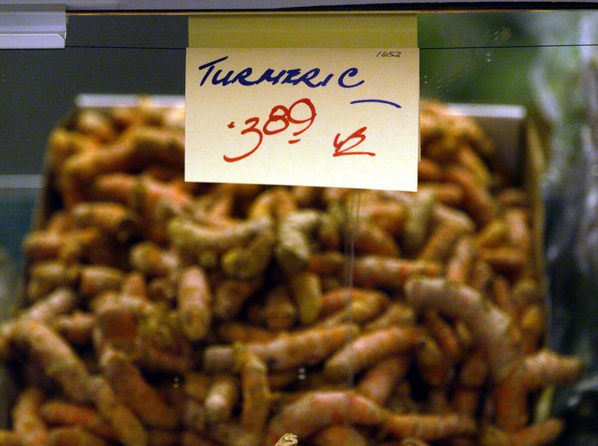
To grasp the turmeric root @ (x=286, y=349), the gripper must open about 2 centimeters.
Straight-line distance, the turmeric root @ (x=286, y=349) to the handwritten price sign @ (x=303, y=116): 18 centimeters.
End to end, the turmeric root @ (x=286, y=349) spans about 9 centimeters.
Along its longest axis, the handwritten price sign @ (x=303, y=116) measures 11 centimeters.
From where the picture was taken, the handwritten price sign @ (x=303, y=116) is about 48 centimeters away.
